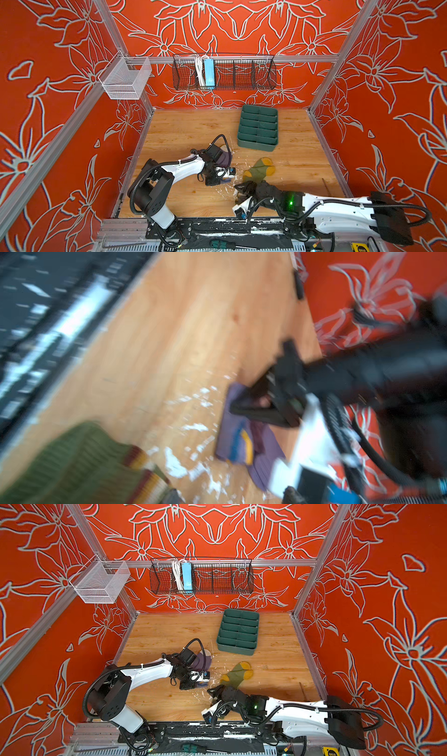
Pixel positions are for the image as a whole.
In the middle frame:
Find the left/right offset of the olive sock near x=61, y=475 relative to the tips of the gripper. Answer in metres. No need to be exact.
left: 0.10 m
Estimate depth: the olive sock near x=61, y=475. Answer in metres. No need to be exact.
0.11 m
